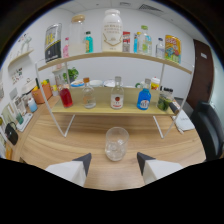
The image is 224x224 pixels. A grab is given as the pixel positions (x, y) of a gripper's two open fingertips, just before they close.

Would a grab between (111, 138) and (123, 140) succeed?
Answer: No

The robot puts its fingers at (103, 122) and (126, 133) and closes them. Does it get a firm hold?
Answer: No

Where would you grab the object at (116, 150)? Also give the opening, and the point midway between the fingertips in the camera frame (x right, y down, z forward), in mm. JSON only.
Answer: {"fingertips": [[103, 139], [131, 142]], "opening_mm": 83, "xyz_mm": [15, 83, 243]}

